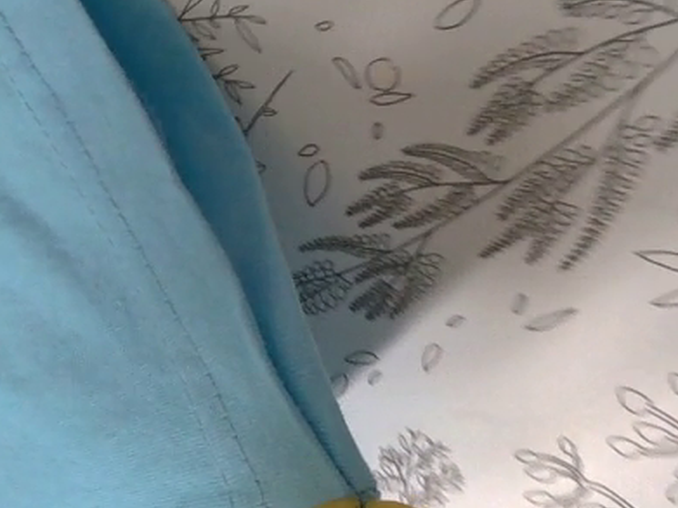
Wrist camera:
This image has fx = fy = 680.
closer to camera (the spot at (221, 97) vs the spot at (612, 58)): the spot at (612, 58)
the spot at (198, 252) depth from viewpoint: 131 mm
lens-to-spot at (599, 462) distance: 126 mm
